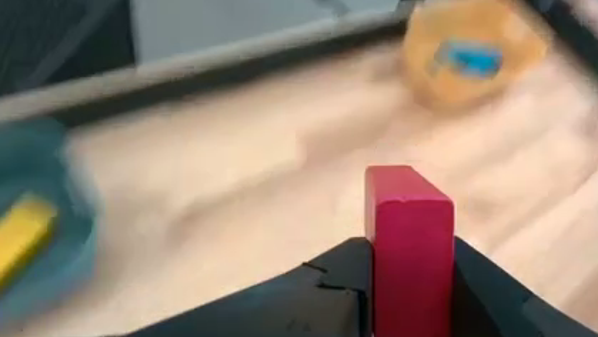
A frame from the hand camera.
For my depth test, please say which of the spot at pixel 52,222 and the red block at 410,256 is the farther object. the spot at pixel 52,222
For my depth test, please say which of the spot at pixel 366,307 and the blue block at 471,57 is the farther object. the blue block at 471,57
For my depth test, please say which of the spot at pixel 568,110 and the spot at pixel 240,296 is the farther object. the spot at pixel 568,110
